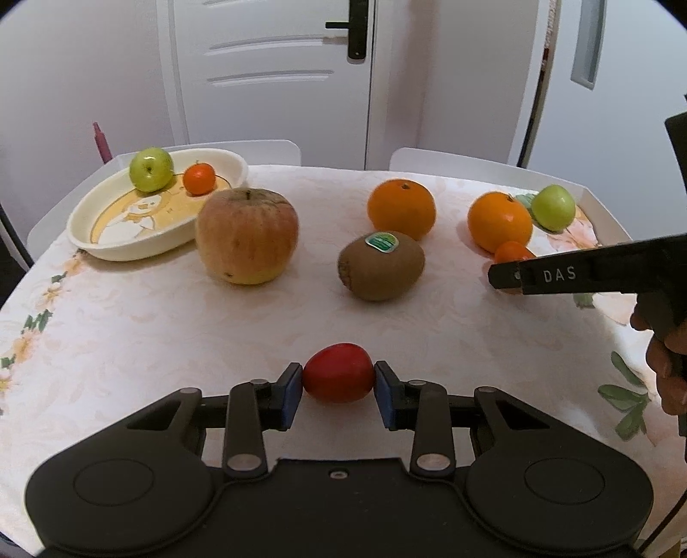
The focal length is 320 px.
How wide does the hand have to open to take the kiwi at 382,272? 2.3 in
Distance from camera: which is greater, the kiwi at 382,272 or the white plate at 153,223? the white plate
Tell which is farther away: the green apple at 151,169 or the brownish apple at 247,229. the green apple
Give me the direct distance from the kiwi at 382,272 to the brownish apple at 247,229. 3.4 in
